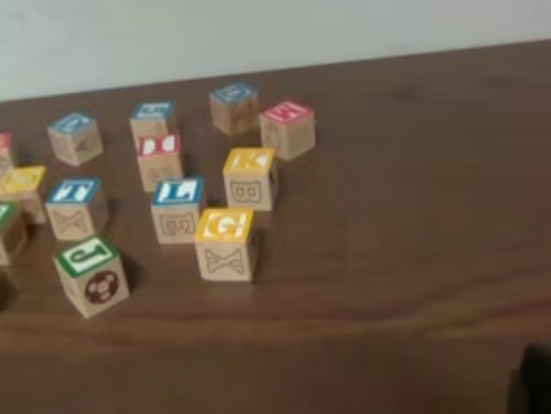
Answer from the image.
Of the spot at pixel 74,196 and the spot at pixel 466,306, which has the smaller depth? the spot at pixel 466,306
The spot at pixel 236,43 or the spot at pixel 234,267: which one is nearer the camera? the spot at pixel 234,267
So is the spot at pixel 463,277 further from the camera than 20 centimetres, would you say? yep
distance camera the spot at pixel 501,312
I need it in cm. 33.0 centimetres
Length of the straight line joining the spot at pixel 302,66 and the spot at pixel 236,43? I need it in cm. 6.6 centimetres
